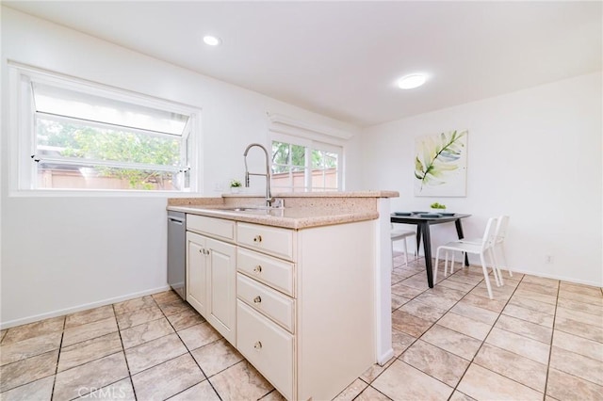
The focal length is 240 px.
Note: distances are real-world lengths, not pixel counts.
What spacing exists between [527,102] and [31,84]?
506 centimetres

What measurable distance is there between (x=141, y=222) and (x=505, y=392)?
113 inches

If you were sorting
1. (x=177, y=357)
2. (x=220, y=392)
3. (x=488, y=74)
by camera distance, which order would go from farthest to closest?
(x=488, y=74) > (x=177, y=357) > (x=220, y=392)

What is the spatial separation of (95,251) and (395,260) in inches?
141

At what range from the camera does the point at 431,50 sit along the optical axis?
2.20m

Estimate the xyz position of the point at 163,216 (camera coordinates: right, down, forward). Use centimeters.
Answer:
(-140, 16, 244)

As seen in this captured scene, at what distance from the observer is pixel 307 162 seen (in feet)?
13.0

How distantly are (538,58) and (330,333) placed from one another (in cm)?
319

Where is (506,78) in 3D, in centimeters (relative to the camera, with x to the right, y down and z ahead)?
(231, -138, 271)

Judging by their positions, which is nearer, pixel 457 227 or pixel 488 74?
pixel 488 74

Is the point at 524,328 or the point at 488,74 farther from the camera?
the point at 488,74

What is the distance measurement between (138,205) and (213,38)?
1.67m

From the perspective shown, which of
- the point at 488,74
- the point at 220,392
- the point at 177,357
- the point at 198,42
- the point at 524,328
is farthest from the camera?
the point at 488,74

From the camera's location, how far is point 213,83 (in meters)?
2.75

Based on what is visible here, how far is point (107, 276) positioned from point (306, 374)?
81.9 inches

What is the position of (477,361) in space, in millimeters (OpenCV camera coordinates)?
(1022, 940, 1397)

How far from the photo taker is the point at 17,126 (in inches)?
71.1

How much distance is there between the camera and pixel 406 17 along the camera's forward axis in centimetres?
180

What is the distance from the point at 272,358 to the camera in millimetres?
1121

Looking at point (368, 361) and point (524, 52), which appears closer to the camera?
point (368, 361)

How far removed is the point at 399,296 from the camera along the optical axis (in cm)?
230

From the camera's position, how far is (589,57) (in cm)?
232

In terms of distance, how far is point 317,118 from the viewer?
394 cm
